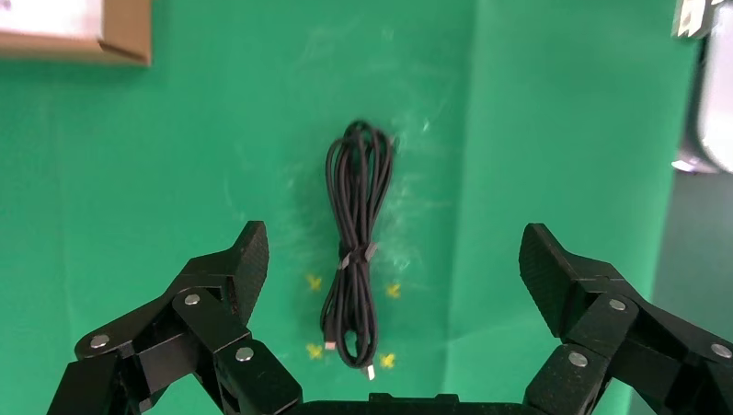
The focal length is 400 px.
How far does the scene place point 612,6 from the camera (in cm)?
27.4

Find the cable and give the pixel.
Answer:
(358, 250)

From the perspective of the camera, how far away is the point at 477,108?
28.7cm

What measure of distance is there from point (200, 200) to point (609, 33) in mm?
323

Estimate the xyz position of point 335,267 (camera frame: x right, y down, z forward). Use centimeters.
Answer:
(-2.4, 4.7, 31.2)

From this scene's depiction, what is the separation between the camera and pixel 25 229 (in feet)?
1.075

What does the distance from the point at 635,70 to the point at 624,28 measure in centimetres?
3.0

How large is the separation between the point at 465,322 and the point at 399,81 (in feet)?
0.620

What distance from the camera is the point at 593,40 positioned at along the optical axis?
0.277 meters

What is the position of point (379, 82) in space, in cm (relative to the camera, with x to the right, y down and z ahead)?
(0.9, -9.1, 29.1)

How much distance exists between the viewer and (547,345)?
30.5 cm

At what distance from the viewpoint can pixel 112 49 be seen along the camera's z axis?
0.265 m

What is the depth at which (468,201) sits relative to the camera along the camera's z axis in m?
0.295

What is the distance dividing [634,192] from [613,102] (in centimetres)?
6.7

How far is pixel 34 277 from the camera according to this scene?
0.332 metres
